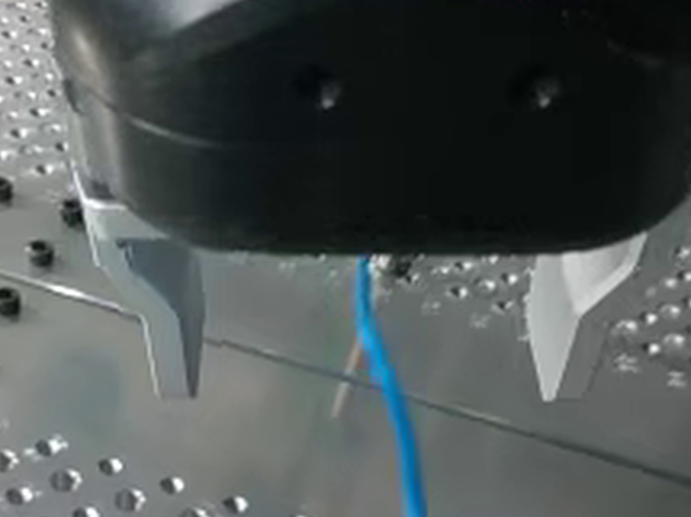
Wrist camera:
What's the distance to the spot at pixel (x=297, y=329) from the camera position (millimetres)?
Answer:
The camera is 366 millimetres from the spot at pixel (x=297, y=329).
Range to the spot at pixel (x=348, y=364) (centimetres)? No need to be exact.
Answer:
I'd say 36 centimetres.
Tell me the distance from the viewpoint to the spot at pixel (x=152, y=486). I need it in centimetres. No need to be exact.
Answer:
Roughly 29 centimetres from the viewpoint.
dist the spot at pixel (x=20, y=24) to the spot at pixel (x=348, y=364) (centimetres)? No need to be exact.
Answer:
It comes to 27 centimetres.
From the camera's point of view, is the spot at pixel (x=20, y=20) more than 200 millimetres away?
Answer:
Yes
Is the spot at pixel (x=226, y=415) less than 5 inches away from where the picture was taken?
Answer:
No
